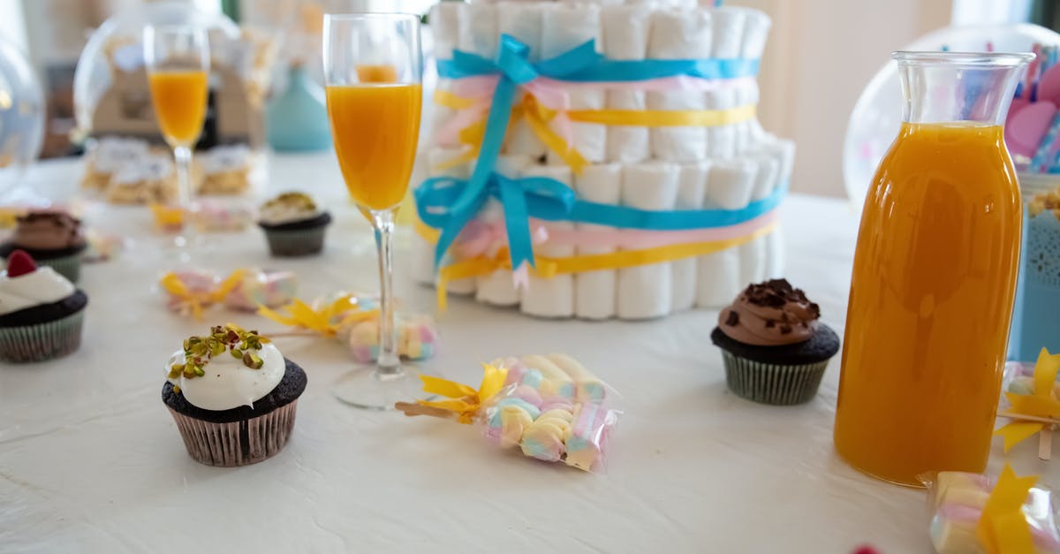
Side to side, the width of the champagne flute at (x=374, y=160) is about 1.8 inches.
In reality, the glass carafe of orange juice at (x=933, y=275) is 3.3 inches wide.
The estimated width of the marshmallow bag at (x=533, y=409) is 2.4 inches.
